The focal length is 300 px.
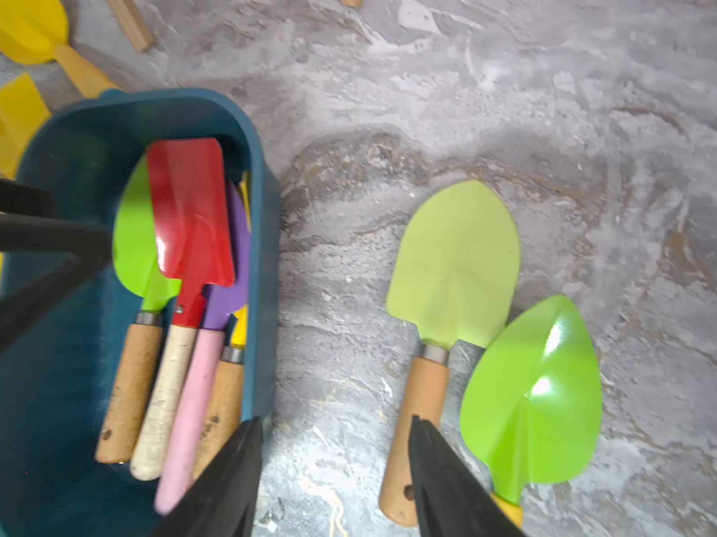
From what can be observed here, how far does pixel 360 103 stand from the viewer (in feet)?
0.72

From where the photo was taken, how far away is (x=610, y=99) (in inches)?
7.99

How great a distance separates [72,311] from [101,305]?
0.02 m

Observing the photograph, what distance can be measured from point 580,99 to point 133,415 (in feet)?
1.15

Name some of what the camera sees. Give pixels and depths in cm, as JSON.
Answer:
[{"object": "bright green shovel", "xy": [535, 396], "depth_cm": 18.8}, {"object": "red shovel", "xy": [190, 219], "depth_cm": 20.3}, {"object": "pale green shovel", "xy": [456, 265], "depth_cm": 20.2}, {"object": "box wall", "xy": [46, 372], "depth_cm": 18.4}]

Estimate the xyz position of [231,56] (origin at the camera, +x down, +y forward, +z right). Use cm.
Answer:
(-16.1, 23.6, -10.4)

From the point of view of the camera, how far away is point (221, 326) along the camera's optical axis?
8.05 inches

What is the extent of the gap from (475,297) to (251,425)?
6.09 inches

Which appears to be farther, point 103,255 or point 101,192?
point 101,192

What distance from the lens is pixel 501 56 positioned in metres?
0.21

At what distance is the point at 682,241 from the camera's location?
192 mm

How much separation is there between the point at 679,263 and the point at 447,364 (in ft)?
0.48

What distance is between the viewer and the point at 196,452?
0.18m

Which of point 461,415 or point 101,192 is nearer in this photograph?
point 461,415

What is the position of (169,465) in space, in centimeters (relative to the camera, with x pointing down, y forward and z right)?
(11.2, 17.7, -11.6)

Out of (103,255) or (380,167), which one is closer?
(103,255)

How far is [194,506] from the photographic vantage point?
0.06 meters

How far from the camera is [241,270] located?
202mm
